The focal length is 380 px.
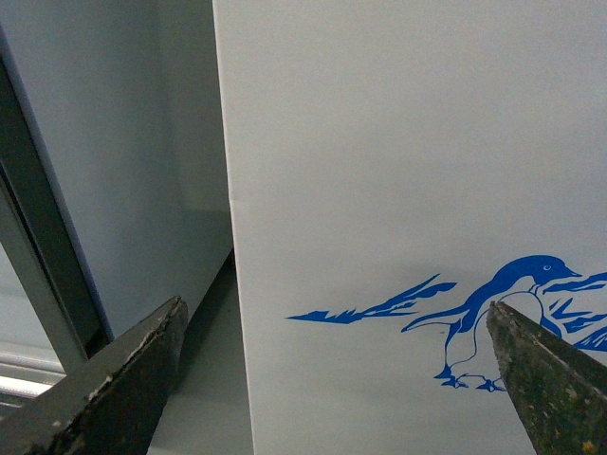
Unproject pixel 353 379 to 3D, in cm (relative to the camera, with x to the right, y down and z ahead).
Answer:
(4.0, 11.7, 30.1)

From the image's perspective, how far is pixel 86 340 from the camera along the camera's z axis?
16.55 inches

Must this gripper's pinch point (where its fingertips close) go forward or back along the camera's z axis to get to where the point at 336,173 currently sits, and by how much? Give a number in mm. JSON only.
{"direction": "forward", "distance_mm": 108}

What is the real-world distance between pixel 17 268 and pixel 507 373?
0.417m

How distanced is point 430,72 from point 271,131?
83 millimetres

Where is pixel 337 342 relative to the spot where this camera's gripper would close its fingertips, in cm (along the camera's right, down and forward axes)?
(1.7, 6.1, 18.1)

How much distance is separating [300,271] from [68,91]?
0.287 meters

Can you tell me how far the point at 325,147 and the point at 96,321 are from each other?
0.369m

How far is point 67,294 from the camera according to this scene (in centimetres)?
38.5

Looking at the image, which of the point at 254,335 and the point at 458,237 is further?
the point at 254,335

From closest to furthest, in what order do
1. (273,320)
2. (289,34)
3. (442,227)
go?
(289,34), (442,227), (273,320)

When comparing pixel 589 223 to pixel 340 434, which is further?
pixel 340 434

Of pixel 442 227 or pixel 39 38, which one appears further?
pixel 39 38

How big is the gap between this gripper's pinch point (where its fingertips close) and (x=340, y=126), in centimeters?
12.0

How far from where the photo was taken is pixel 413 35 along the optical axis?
0.168m

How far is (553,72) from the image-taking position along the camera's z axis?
6.66 inches

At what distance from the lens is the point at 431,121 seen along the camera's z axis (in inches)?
7.36

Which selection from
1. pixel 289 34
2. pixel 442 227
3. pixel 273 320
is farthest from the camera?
pixel 273 320

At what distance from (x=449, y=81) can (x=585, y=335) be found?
200 mm

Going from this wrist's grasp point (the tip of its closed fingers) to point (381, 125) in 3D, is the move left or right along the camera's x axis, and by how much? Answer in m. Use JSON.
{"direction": "right", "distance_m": 0.031}

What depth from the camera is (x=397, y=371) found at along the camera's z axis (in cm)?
28.9

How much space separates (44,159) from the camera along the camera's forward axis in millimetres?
335

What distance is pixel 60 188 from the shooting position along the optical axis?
1.159 feet

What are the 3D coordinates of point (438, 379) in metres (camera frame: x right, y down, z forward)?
(0.104, 0.113, 0.289)

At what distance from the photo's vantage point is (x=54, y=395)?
0.210 feet

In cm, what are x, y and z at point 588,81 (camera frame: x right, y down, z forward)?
(12.9, -6.8, 17.0)

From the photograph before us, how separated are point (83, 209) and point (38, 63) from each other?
138 mm
